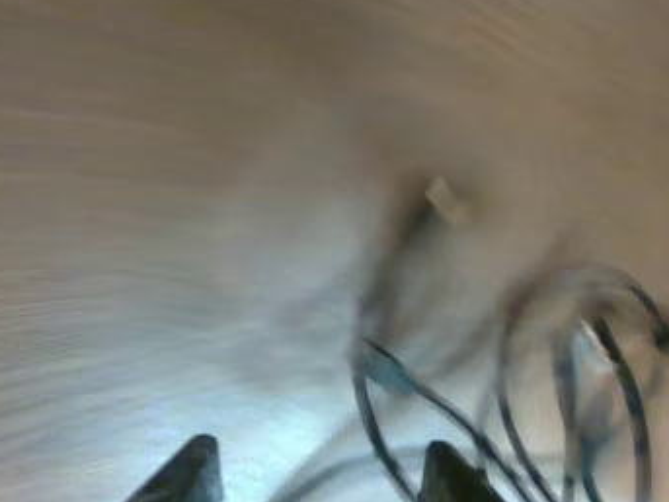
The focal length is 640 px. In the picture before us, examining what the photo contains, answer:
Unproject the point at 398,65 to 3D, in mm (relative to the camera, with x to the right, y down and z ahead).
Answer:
(27, -79, 271)

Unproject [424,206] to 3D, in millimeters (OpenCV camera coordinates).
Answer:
(43, -22, 308)

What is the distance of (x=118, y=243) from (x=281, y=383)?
0.105 meters

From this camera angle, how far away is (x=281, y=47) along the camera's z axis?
233 mm

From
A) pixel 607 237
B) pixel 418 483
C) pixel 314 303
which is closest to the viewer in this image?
pixel 314 303

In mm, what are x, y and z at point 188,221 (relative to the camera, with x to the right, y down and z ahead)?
(-53, -11, 230)

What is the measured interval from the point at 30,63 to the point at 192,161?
61 mm

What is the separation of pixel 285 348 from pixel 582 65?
0.755 feet

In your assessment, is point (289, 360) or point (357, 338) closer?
point (289, 360)

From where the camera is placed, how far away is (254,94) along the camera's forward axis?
0.232m

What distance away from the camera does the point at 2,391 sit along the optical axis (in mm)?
207

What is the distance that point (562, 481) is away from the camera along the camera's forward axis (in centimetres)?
51.7

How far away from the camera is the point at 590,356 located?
18.65 inches

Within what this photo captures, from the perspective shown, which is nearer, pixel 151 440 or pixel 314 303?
pixel 151 440

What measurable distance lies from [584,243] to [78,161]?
0.329 metres

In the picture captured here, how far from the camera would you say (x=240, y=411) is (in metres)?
0.274

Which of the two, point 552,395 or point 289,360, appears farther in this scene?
point 552,395

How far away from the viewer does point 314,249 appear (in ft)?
0.892

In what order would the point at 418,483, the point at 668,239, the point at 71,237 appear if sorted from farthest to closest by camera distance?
the point at 668,239
the point at 418,483
the point at 71,237

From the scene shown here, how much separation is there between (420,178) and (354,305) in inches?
2.66

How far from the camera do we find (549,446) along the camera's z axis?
478mm

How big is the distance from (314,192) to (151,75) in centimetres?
8.4

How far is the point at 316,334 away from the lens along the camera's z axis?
28.9 centimetres
